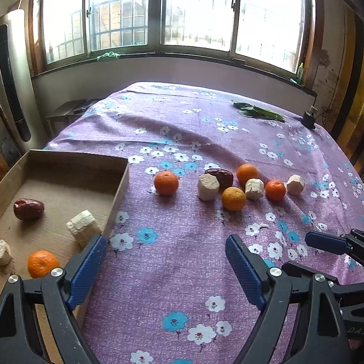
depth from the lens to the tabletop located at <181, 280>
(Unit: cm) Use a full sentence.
The camera is separated from the tabletop located at <181, 280> by 16 cm.
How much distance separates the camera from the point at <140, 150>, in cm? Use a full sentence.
The point at <140, 150> has a depth from the camera of 31 cm.
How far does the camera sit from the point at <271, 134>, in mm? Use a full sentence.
Looking through the camera, the point at <271, 134> is about 423 mm away.
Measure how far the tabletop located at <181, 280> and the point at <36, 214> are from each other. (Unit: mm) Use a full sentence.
The tabletop located at <181, 280> and the point at <36, 214> are 201 mm apart.
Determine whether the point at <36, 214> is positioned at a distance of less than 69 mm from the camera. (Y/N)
N
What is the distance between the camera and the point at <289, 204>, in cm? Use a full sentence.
Along the camera's viewing axis, the point at <289, 204> is 24 cm out.
